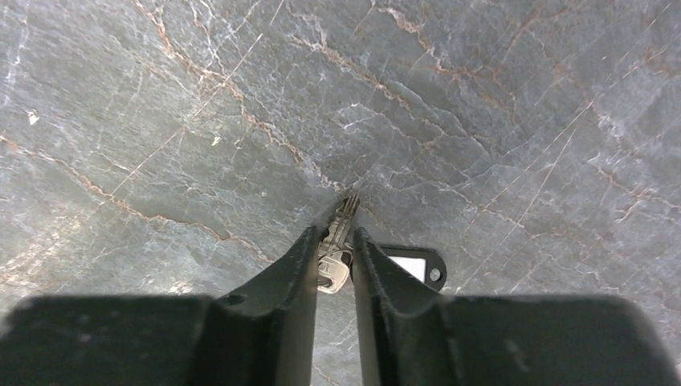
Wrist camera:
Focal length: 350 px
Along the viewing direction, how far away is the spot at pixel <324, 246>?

15.0 centimetres

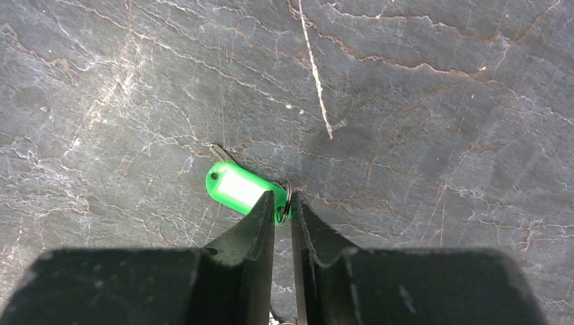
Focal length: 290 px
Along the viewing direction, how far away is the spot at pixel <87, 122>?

13.9 centimetres

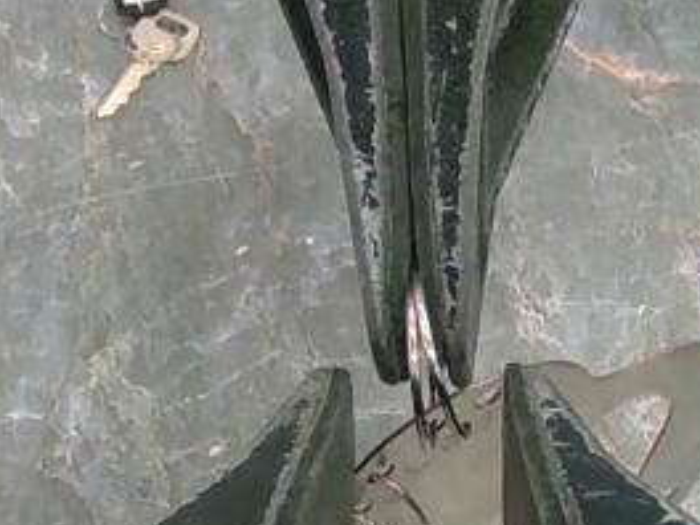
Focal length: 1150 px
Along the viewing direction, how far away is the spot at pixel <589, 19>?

43.4 centimetres

